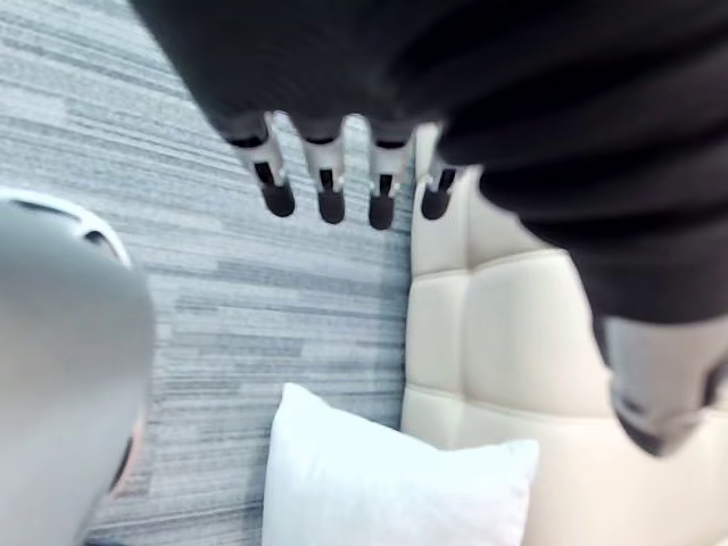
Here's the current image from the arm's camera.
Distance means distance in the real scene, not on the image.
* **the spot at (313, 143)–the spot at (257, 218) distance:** 48 centimeters.
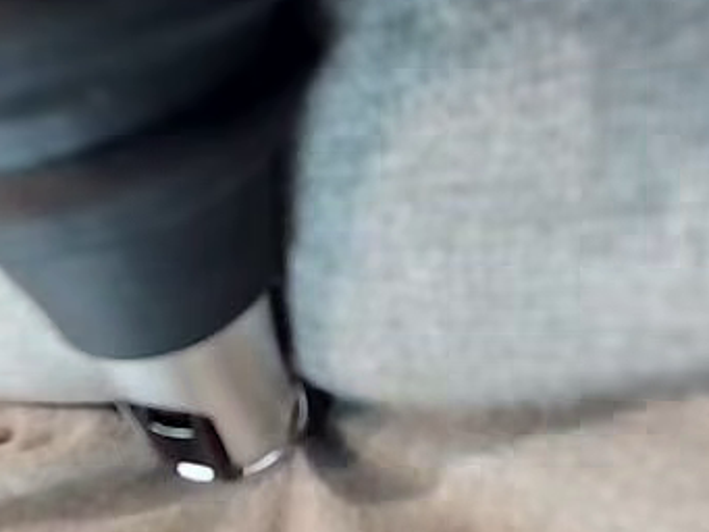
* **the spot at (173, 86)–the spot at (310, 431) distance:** 6 centimeters.
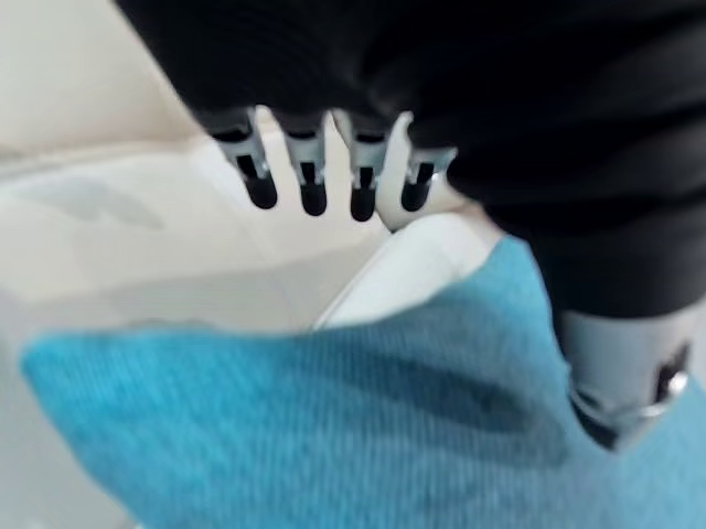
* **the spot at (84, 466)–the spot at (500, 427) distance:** 15 centimeters.
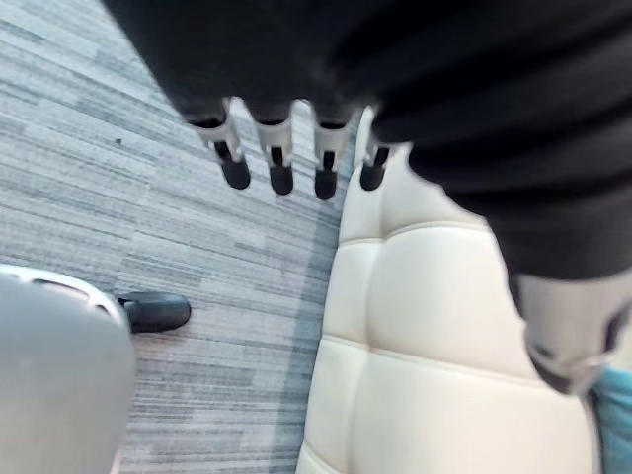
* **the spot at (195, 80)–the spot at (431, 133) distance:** 6 centimeters.
